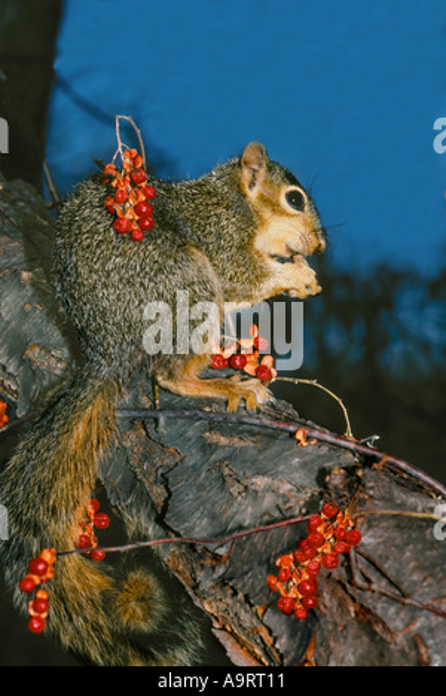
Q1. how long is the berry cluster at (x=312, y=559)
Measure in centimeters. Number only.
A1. 6.3

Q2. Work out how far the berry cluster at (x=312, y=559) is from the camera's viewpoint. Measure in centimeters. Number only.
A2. 52.1

